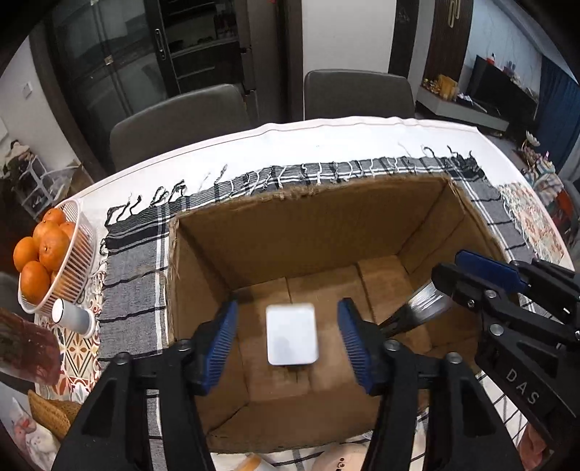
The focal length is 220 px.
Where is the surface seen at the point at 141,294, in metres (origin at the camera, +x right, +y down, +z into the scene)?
(-0.210, 0.069, 0.265)

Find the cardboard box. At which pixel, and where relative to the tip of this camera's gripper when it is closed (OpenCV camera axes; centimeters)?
(308, 232), offset (1.8, -4.7, 5.6)

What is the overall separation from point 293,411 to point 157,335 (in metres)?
0.20

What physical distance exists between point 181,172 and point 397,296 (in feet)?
1.43

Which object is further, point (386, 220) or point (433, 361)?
point (386, 220)

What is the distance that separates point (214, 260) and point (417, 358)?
0.17 meters

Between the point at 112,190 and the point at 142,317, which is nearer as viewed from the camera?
the point at 142,317

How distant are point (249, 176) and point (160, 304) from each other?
25.0cm

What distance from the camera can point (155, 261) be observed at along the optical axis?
0.961 ft

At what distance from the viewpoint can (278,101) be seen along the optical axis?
1.33m

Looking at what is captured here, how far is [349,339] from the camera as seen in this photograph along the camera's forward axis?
94 millimetres

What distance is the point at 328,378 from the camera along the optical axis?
0.671 feet

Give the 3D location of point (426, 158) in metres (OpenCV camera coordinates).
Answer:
(0.314, -0.199, 0.403)

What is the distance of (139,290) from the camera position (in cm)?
26.9

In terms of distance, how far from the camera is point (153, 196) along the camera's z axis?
368 millimetres

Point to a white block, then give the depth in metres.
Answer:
[291,334], 0.193 metres

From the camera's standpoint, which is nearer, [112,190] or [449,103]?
[112,190]

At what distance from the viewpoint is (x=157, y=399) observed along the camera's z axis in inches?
7.60

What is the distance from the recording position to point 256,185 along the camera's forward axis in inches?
14.14
